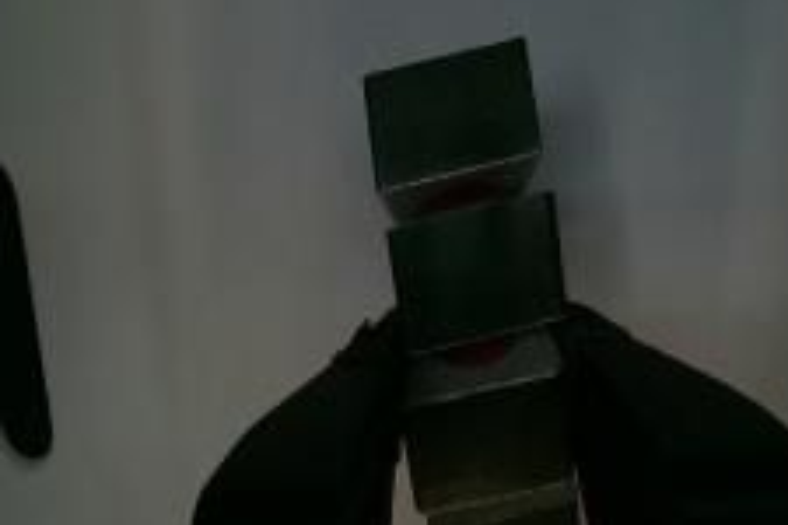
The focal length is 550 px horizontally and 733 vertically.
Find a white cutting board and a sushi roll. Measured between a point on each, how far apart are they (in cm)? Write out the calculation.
White cutting board: at (719, 99), depth ~ 15.0 cm
Sushi roll: at (467, 239), depth ~ 10.6 cm
Gap across the image ~ 7.7 cm
Depth gap = 15.0 - 10.6 = 4.4 cm
Straight-line distance = sqrt(gap across the image**2 + depth gap**2) = sqrt(7.7**2 + 4.4**2) = 8.9 cm
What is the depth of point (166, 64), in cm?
16.8
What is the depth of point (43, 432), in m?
0.187
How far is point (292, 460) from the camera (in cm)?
7.9
